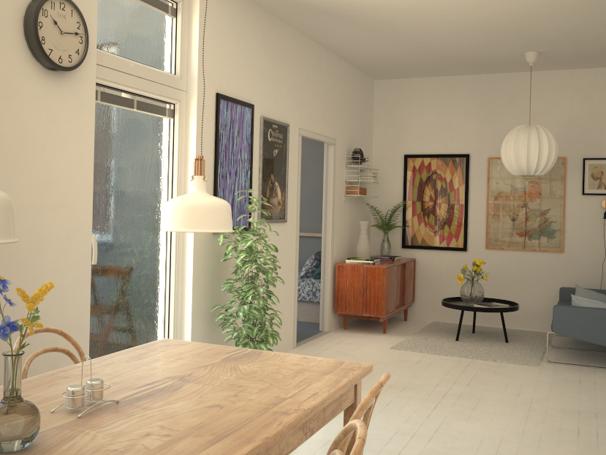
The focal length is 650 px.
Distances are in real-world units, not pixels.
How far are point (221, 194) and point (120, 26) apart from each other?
4.50 feet

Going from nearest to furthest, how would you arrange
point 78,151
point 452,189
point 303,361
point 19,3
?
1. point 303,361
2. point 19,3
3. point 78,151
4. point 452,189

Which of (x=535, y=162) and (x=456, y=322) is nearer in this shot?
(x=535, y=162)

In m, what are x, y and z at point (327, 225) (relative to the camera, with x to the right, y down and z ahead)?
(0.25, -0.02, 6.79)

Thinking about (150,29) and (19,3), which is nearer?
(19,3)

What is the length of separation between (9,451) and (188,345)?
44.4 inches

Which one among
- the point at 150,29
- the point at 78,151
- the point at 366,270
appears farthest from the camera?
the point at 366,270

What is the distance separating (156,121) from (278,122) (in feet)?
5.03

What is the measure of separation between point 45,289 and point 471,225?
257 inches

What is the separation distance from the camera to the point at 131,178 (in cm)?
398

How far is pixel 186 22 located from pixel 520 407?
11.3ft

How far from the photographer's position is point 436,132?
767cm

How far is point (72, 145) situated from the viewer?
132 inches

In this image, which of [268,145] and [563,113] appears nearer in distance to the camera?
[268,145]

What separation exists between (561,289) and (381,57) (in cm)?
313

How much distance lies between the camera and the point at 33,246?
3.15 meters

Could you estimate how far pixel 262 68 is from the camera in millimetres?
5247

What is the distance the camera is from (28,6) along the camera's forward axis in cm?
304

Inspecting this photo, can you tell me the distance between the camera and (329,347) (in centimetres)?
612

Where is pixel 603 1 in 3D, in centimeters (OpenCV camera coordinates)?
(225, -169, 477)

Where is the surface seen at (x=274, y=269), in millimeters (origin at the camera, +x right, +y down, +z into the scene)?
(-202, 298, 4615)

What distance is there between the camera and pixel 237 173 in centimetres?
490

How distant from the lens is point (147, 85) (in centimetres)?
402
